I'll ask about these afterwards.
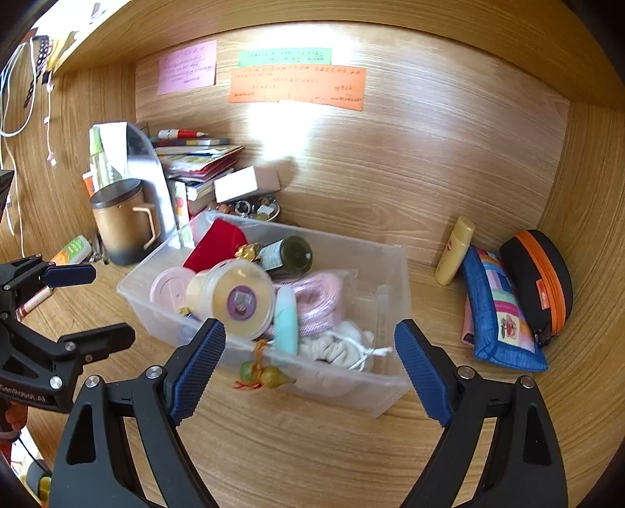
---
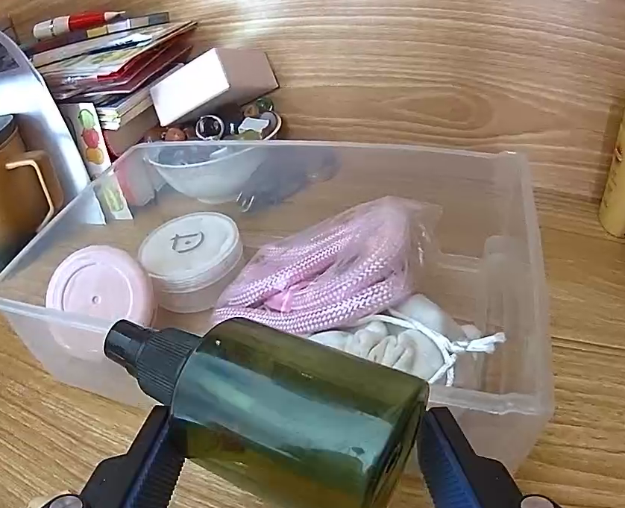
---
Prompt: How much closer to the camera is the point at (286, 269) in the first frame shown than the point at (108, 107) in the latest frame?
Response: 0.076 meters

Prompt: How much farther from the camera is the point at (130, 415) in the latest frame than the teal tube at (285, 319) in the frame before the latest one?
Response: 0.037 meters

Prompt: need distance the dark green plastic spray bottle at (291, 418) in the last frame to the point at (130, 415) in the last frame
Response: 0.167 meters

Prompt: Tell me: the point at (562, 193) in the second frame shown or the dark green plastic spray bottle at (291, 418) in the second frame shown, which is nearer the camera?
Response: The dark green plastic spray bottle at (291, 418) in the second frame shown

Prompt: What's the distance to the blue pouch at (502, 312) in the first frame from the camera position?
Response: 0.197 meters

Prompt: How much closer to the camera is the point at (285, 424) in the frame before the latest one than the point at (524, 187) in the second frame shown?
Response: 0.039 meters

